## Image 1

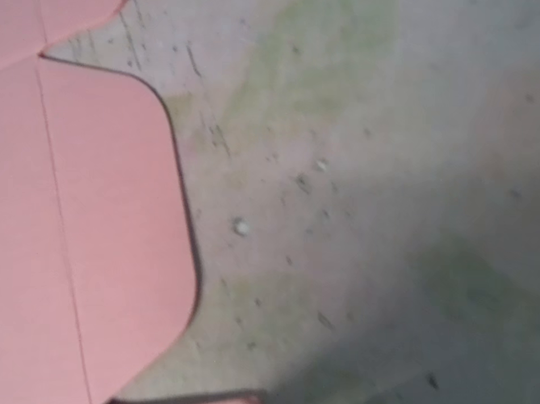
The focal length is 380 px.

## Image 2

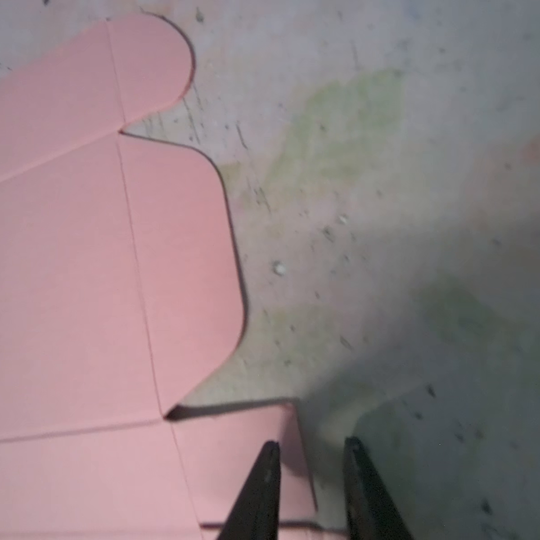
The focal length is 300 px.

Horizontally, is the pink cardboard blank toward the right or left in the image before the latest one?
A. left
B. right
A. left

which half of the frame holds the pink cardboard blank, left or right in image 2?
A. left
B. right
A. left

